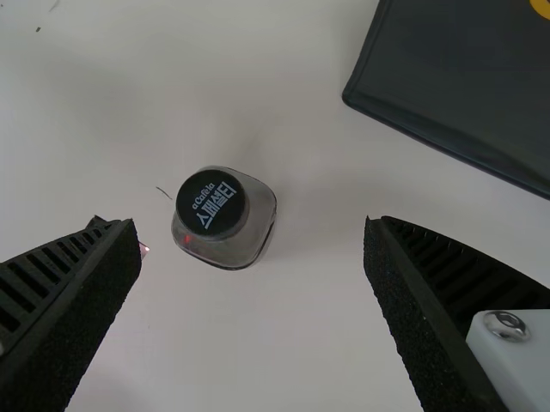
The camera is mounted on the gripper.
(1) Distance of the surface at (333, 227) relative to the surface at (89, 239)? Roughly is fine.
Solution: The surface at (89, 239) and the surface at (333, 227) sit about 274 mm from each other.
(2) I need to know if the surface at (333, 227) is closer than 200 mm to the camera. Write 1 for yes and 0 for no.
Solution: 0
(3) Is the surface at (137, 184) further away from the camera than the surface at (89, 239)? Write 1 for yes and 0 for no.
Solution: 1
